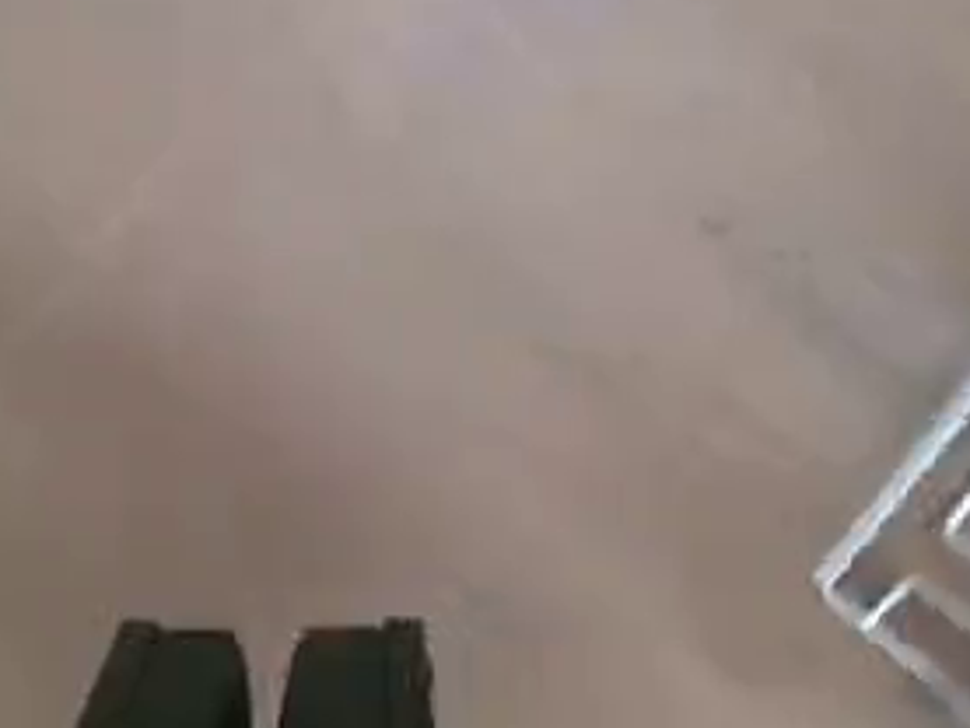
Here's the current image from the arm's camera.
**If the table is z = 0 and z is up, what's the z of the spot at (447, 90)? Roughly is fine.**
0 cm.

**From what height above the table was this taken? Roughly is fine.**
53 cm.

